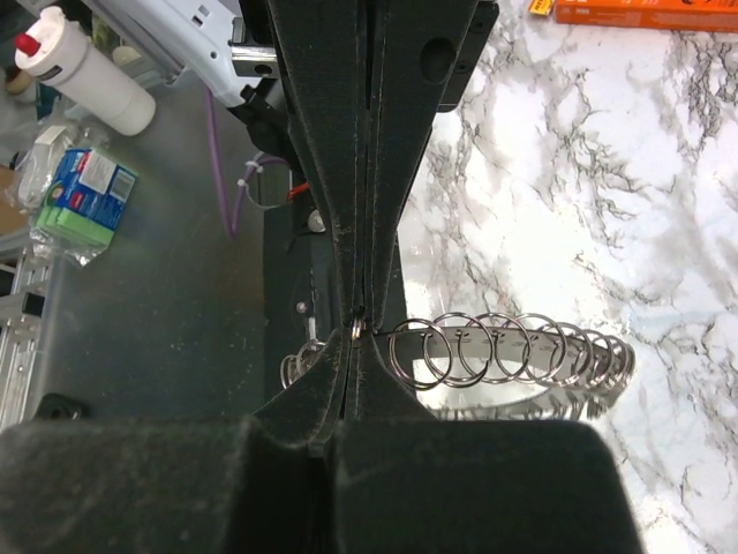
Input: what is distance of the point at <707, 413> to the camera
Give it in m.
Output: 0.333
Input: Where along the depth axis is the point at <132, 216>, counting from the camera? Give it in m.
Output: 0.649
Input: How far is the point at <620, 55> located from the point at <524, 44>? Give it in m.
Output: 0.101
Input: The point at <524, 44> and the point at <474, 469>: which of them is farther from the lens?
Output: point at <524, 44>
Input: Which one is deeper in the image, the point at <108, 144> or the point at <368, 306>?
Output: point at <108, 144>
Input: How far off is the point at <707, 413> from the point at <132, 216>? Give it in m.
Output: 0.701
